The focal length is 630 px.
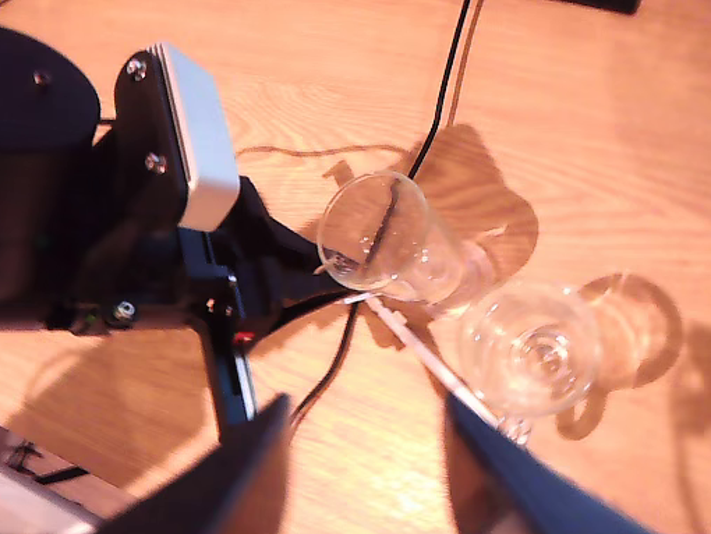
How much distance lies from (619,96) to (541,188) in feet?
0.249

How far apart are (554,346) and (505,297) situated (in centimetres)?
4.3

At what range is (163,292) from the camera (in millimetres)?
269

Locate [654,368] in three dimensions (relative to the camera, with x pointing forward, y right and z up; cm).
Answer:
(36.6, 17.2, -5.9)

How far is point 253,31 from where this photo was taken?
1.744ft

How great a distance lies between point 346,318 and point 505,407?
0.401 feet

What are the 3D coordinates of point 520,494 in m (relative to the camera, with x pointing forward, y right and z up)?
(0.089, 0.023, -0.032)

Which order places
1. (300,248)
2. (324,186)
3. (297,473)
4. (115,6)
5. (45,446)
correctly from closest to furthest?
(300,248) → (297,473) → (324,186) → (45,446) → (115,6)

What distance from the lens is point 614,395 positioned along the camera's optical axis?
37.0 cm

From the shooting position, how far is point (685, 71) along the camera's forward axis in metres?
0.400

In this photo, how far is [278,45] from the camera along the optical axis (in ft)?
1.702

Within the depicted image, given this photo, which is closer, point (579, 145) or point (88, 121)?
point (88, 121)

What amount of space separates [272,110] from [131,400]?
252 millimetres

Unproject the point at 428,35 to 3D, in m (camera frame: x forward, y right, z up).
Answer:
(0.471, 0.054, 0.171)

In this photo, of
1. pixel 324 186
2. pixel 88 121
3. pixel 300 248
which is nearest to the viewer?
pixel 88 121

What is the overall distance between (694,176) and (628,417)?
5.90 inches

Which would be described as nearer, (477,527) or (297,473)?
(477,527)

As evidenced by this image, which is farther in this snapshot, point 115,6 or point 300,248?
point 115,6

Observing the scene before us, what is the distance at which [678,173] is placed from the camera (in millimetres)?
387

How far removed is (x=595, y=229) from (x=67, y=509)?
43.5 centimetres

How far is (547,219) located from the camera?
0.408 meters

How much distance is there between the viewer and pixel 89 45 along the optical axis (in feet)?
1.955

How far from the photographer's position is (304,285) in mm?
317
